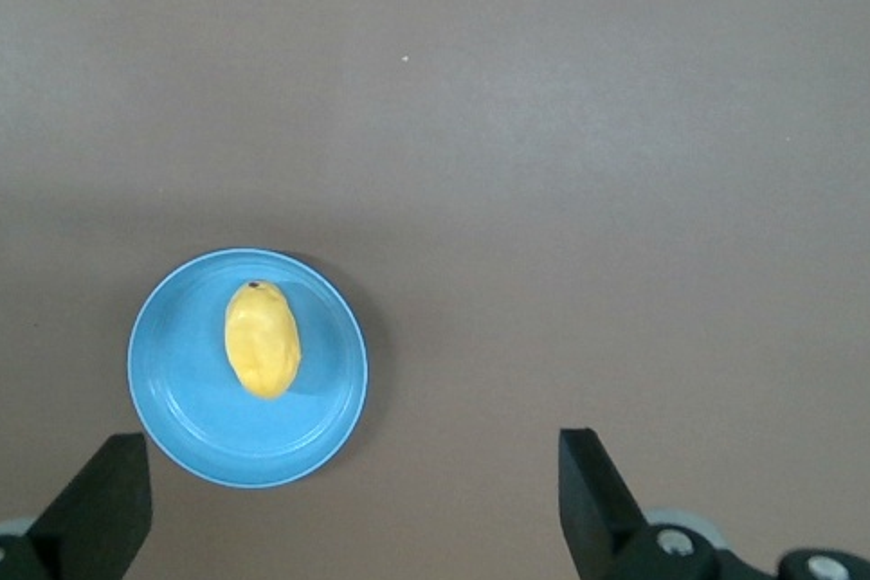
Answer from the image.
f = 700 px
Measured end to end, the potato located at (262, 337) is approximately 0.090 meters.
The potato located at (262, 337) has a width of 0.055 meters.
